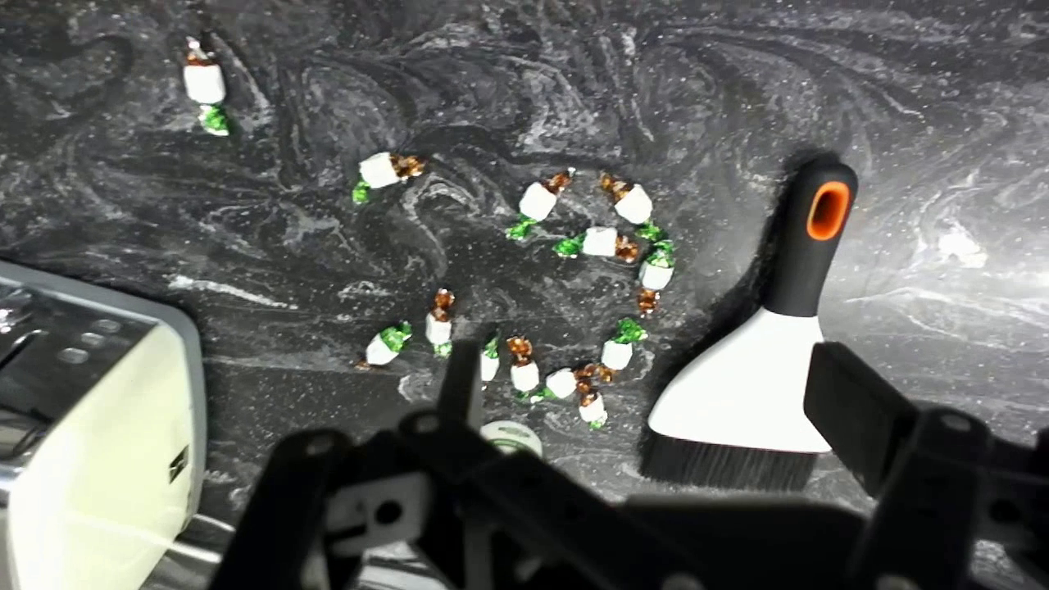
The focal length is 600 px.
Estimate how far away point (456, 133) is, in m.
0.391
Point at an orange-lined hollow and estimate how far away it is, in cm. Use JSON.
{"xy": [828, 211], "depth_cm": 37.9}
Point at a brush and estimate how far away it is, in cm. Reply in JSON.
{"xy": [733, 439], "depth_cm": 46.9}
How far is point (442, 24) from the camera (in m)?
0.358
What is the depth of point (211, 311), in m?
0.476
